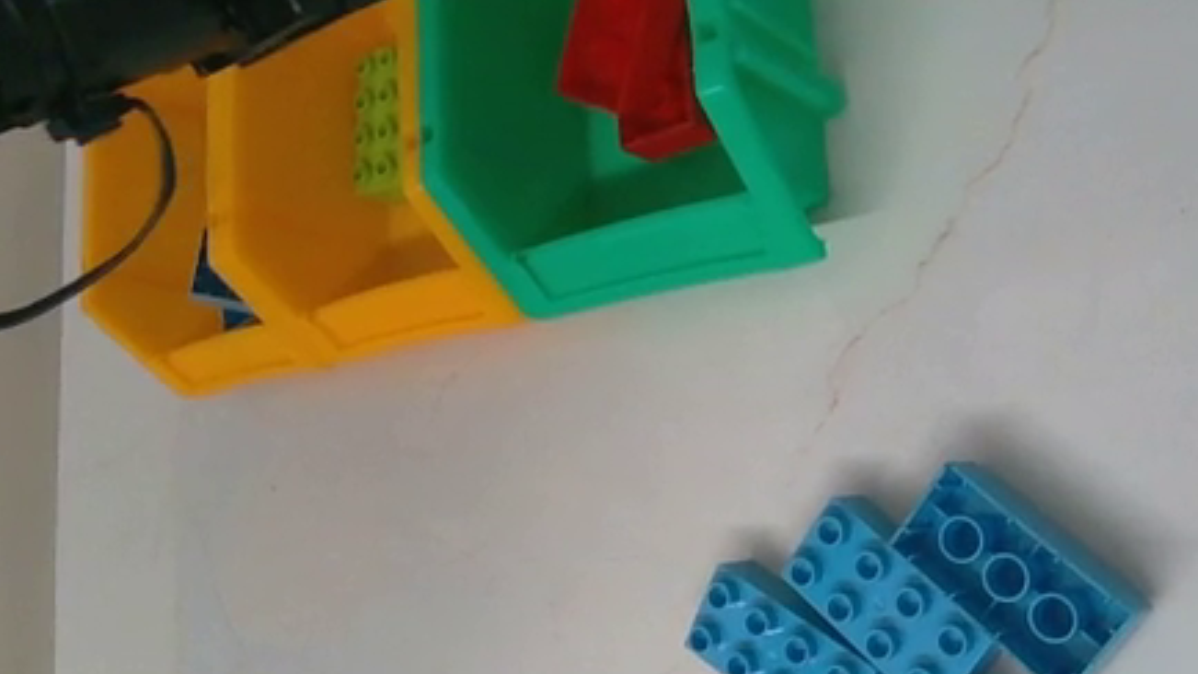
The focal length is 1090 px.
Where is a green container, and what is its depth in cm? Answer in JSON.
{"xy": [545, 247], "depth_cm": 36.8}
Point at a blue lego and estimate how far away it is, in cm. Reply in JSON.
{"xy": [1006, 562], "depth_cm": 30.0}
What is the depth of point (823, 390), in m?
0.354
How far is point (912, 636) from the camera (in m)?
0.311
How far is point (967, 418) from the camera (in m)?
0.325
